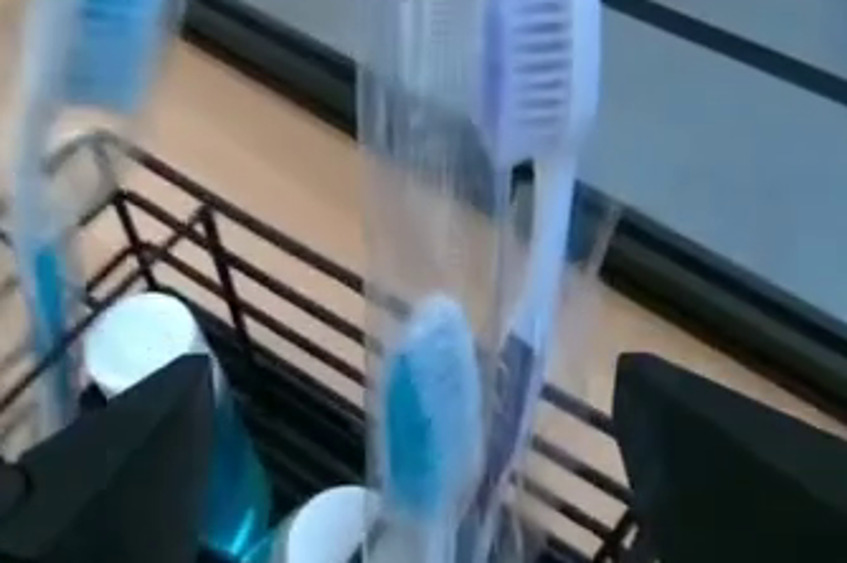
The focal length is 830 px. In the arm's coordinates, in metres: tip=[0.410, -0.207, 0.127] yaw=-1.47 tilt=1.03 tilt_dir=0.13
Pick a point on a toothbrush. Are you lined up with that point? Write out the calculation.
Toothbrush: at (543, 11)
Spot straight below the gripper: (424, 414)
Gap right in the image ≈ 0.018 m
Gap up in the image ≈ 0.043 m
Image right, in the arm's axes = (cos(yaw), sin(yaw)) = (cos(-1.47), sin(-1.47)) = (0.101, -0.995)
Image up, in the arm's axes = (-sin(yaw), cos(yaw)) = (0.995, 0.101)
Move = gap right · image right + gap up · image up = 0.018 · (0.101, -0.995) + 0.043 · (0.995, 0.101) = (0.045, -0.014) m
New position = tip + move = (0.410, -0.207) + (0.045, -0.014) = (0.455, -0.221) m
Length of the move = √(0.045² + (-0.014)²) = 0.047 m
Lined up (within 0.02 m)? 0.047 ≥ 0.02, so no
